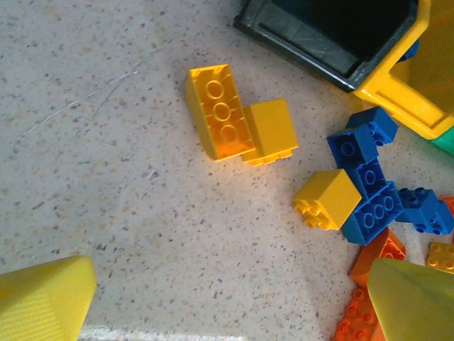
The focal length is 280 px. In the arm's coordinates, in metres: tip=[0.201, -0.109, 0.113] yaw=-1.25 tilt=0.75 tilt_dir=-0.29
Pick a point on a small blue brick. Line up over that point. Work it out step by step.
Small blue brick: at (380, 123)
Where the gripper would land: (158, 237)
Offset right in the picture ≈ 0.188 m
Offset up in the picture ≈ 0.094 m
Picture right, in the arm's axes = (cos(yaw), sin(yaw)) = (cos(-1.25), sin(-1.25)) = (0.315, -0.949)
Picture up, in the arm's axes = (-sin(yaw), cos(yaw)) = (0.949, 0.315)
Move = offset right * picture right + offset up * picture up = 0.188 * (0.315, -0.949) + 0.094 * (0.949, 0.315) = (0.148, -0.149) m
Goal = tip + move = (0.201, -0.109) + (0.148, -0.149) = (0.349, -0.258) m
Distance to move = sqrt(0.148^2 + (-0.149)^2) = 0.210 m
Lined up already (within 0.02 m)? 0.210 >= 0.02, so no
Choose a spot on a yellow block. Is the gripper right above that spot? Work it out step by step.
Yellow block: at (328, 198)
Where the gripper would land: (158, 237)
Offset right in the picture ≈ 0.122 m
Offset up in the picture ≈ 0.027 m
Picture right, in the arm's axes = (cos(yaw), sin(yaw)) = (cos(-1.25), sin(-1.25)) = (0.315, -0.949)
Picture up, in the arm's axes = (-sin(yaw), cos(yaw)) = (0.949, 0.315)
Move = offset right * picture right + offset up * picture up = 0.122 * (0.315, -0.949) + 0.027 * (0.949, 0.315) = (0.064, -0.107) m
Goal = tip + move = (0.201, -0.109) + (0.064, -0.107) = (0.265, -0.216) m
Distance to move = sqrt(0.064^2 + (-0.107)^2) = 0.125 m
Lined up (within 0.02 m)? 0.125 >= 0.02, so no
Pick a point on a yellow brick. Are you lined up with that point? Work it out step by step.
Yellow brick: at (440, 259)
Where the gripper would land: (158, 237)
Offset right in the picture ≈ 0.304 m
Offset up in the picture ≈ -0.037 m
Picture right, in the arm's axes = (cos(yaw), sin(yaw)) = (cos(-1.25), sin(-1.25)) = (0.315, -0.949)
Picture up, in the arm's axes = (-sin(yaw), cos(yaw)) = (0.949, 0.315)
Move = offset right * picture right + offset up * picture up = 0.304 * (0.315, -0.949) + (-0.037) * (0.949, 0.315) = (0.061, -0.300) m
Goal = tip + move = (0.201, -0.109) + (0.061, -0.300) = (0.262, -0.409) m
Distance to move = sqrt(0.061^2 + (-0.300)^2) = 0.306 m
Lined up (within 0.02 m)? 0.306 >= 0.02, so no
